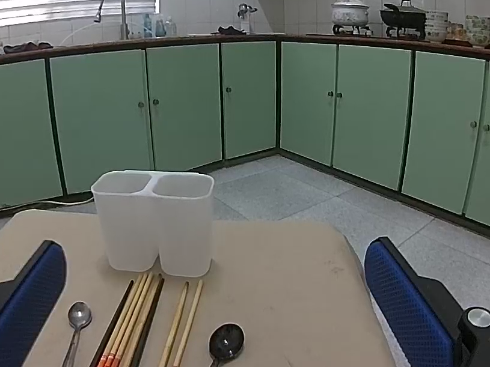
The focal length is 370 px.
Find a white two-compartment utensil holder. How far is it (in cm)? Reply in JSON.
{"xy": [155, 221], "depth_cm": 43.9}
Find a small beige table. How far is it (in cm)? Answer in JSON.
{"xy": [306, 327], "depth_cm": 35.9}
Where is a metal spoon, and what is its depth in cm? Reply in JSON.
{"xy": [73, 348], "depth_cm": 32.3}
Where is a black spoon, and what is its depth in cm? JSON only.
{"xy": [216, 364], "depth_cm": 31.3}
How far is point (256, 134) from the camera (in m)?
2.296
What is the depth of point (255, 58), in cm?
217.1
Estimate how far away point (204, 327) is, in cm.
36.9
